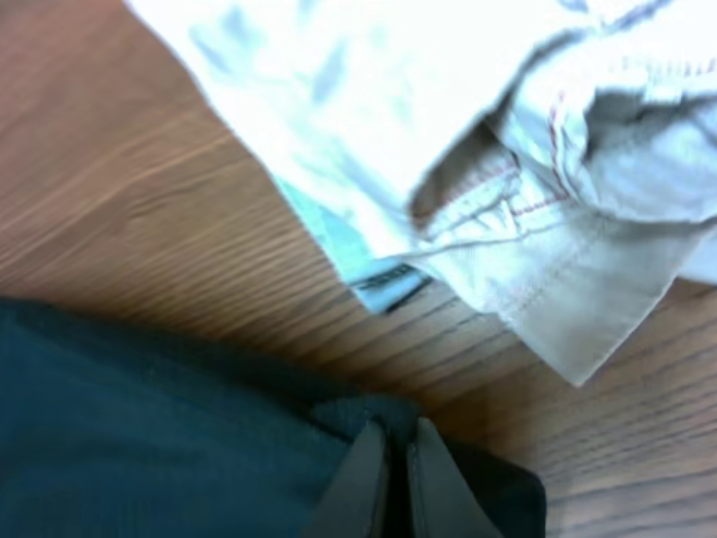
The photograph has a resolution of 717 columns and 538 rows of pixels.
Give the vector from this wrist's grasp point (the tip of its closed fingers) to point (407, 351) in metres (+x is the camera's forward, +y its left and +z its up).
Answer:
(0.131, -0.015, -0.004)

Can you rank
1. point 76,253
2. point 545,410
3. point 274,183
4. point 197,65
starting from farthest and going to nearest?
point 76,253, point 274,183, point 545,410, point 197,65

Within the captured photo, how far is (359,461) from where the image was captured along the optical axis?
0.073 m

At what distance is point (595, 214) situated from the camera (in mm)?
141

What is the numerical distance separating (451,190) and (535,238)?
3.0 cm

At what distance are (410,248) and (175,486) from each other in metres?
0.199

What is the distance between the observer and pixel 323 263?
0.795 ft

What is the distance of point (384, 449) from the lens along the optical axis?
0.078 meters

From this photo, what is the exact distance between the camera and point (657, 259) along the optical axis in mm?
125

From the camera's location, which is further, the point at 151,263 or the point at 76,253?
the point at 76,253

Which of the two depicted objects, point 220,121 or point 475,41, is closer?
point 475,41

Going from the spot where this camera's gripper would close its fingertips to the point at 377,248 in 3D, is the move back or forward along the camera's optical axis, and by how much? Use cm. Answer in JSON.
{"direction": "forward", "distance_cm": 4.3}

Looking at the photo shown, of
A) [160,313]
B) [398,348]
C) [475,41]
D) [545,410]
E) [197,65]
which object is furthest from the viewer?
[160,313]

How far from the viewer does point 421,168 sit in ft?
0.381

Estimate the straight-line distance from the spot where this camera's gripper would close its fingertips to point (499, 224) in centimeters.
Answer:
7.6

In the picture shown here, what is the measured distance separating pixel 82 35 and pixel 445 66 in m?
0.278

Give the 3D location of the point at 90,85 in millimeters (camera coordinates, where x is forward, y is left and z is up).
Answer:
(301, 160, 110)

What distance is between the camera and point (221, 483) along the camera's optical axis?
0.245 m

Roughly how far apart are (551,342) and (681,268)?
0.041 meters

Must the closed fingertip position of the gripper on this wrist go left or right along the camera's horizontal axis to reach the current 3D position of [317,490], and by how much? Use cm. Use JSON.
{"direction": "left", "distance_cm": 2.6}

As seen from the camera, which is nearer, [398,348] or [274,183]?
[398,348]

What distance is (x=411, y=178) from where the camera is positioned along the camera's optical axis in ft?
0.386

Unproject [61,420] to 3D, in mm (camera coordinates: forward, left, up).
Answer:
(284, 165, -85)

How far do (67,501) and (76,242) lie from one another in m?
0.147

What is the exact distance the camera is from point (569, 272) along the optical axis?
135 mm

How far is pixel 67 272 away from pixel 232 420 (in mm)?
150

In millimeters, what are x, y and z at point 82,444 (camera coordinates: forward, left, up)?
(279, 151, -97)
